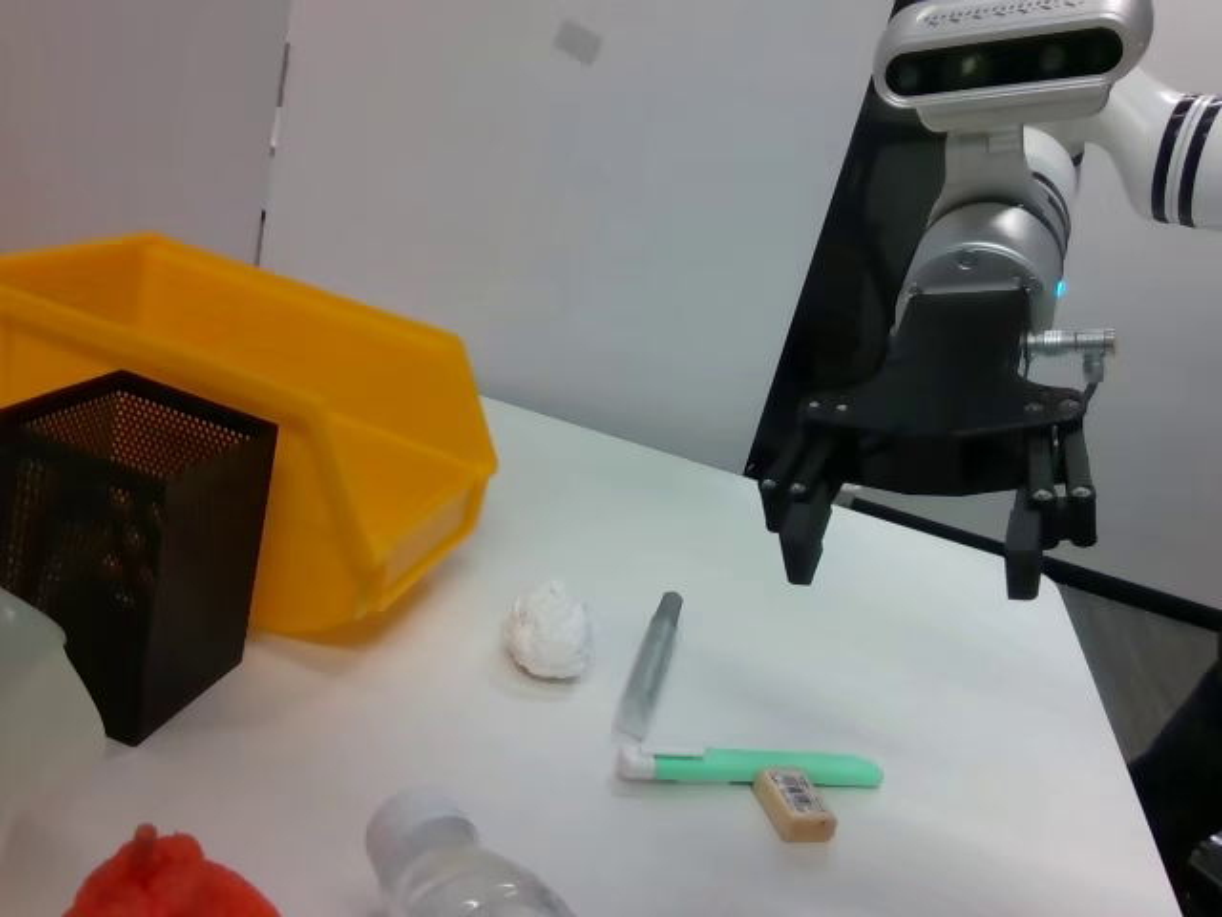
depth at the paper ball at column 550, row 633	525 mm.
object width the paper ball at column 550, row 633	39 mm.
